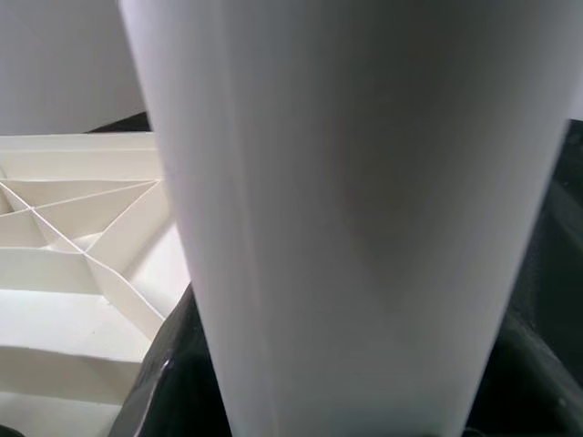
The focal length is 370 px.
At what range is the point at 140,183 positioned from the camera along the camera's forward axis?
0.962 feet

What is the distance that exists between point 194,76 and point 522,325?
2.52 inches

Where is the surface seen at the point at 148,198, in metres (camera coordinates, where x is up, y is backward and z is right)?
(0.013, -0.286, -0.113)

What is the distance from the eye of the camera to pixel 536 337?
0.062 meters

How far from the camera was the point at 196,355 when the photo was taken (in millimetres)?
59

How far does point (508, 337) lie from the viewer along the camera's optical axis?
0.060 metres

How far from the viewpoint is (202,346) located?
0.060 meters

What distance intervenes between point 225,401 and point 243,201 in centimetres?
3.8

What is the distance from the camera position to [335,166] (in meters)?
0.042

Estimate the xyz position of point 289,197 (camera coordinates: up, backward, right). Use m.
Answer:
(0.002, -0.044, 0.000)

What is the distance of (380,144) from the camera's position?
41 mm

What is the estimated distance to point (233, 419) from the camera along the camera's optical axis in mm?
62

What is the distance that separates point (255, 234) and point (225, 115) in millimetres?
15

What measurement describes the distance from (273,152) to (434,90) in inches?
0.72

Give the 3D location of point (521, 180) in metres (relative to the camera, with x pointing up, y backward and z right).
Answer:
(0.004, -0.047, 0.029)

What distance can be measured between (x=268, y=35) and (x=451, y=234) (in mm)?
32

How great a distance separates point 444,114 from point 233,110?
23mm

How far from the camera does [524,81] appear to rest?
0.132ft
